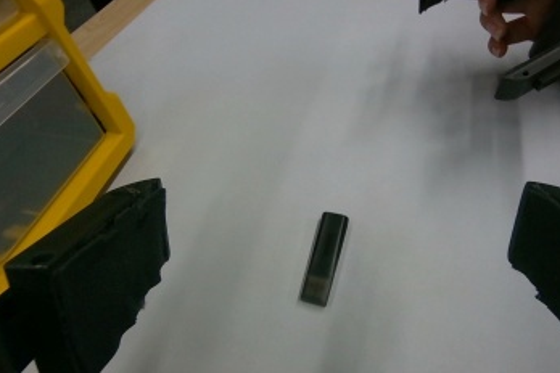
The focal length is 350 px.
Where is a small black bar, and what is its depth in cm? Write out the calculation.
Pixel: (324, 258)
Endpoints: (312, 304), (336, 214)
Span in pixels = √((336 - 312)² + (304 - 214)²) = 93 px
True span ≈ 6.0 cm
Distance from the camera = focal length × true span / span in pixels = 350 × 6.0 / 93 = 22.6 cm
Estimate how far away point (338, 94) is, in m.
0.327
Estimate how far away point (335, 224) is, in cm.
23.2
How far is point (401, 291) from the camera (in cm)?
21.1
